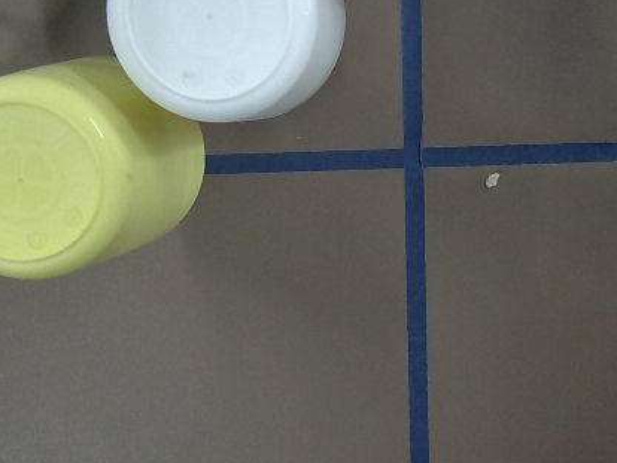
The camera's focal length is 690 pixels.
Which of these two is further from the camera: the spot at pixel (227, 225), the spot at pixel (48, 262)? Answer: The spot at pixel (227, 225)
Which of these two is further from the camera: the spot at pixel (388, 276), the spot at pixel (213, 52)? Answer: The spot at pixel (388, 276)
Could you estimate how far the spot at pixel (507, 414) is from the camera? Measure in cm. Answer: About 36.2 cm
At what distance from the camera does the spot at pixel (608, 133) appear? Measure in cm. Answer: About 33.6 cm
